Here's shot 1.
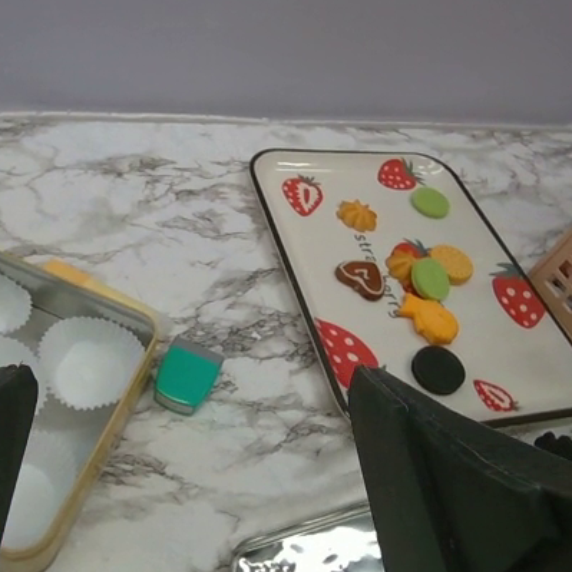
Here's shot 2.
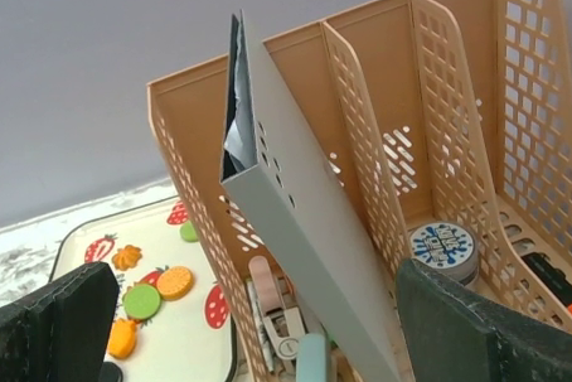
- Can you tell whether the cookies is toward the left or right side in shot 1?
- right
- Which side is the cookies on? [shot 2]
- left
